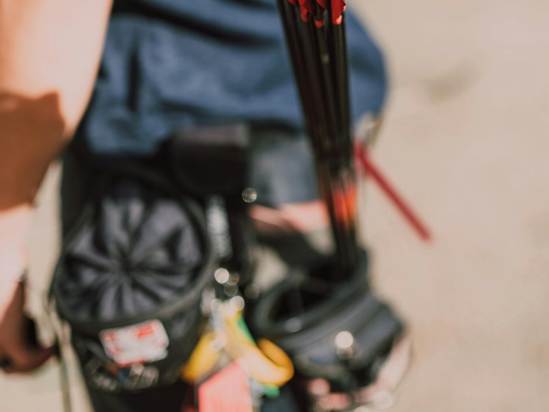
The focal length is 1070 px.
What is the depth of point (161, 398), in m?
1.17
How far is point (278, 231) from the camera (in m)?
1.25
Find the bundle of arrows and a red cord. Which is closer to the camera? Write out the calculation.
Bundle of arrows: at (314, 18), depth ~ 91.5 cm
Red cord: at (392, 193), depth ~ 122.2 cm
Compare the depths: 91.5 < 122.2
Closer to the camera: bundle of arrows
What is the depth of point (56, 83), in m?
0.98
